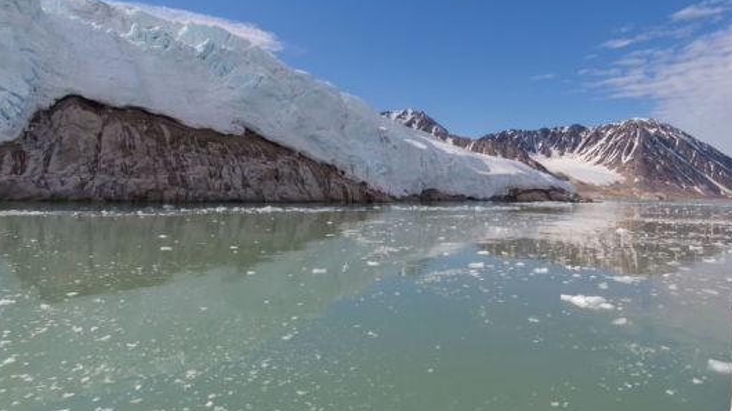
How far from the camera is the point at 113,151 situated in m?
47.6

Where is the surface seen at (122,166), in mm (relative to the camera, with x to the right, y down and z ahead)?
(-20526, -3610, 47895)

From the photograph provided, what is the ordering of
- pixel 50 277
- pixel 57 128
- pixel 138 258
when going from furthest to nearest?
pixel 57 128 > pixel 138 258 > pixel 50 277

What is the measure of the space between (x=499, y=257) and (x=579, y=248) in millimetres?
5439

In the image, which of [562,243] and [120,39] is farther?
[120,39]

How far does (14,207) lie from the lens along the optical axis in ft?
125

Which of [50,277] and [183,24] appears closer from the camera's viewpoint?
[50,277]

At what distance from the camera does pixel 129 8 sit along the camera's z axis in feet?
187

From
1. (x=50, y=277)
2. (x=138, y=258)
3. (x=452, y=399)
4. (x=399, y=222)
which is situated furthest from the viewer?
(x=399, y=222)

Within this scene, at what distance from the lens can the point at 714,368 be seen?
7.79 meters

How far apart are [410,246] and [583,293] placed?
10.1m

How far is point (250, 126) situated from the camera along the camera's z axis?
53.8 m

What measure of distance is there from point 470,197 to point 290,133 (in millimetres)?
30675

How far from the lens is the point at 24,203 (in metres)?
42.5

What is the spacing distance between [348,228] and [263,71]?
29.4m

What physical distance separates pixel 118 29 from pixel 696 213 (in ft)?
243

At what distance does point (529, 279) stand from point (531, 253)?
6.18 m

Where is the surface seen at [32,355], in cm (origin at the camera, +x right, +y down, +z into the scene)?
(-498, 223, 896)

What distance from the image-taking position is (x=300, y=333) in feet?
32.8

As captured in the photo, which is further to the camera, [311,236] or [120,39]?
[120,39]

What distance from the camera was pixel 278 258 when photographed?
18519mm

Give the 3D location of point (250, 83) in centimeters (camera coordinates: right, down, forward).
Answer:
(-1105, -1220, 5232)

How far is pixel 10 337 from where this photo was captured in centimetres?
985
